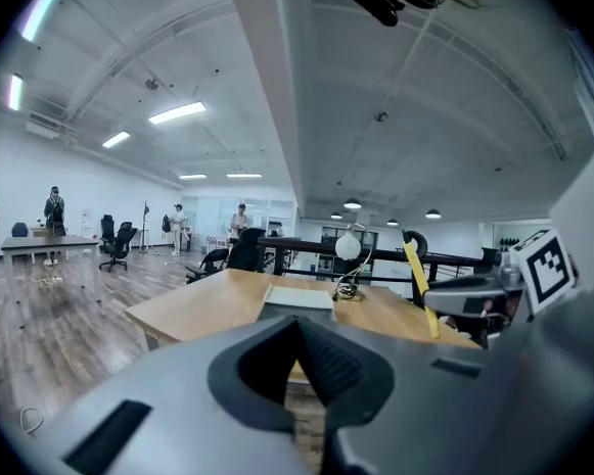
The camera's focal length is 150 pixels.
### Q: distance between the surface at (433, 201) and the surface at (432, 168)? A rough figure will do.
~2.0 m

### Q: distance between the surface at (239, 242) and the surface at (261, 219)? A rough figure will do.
~4.3 m

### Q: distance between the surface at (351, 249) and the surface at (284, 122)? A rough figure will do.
~1.4 m

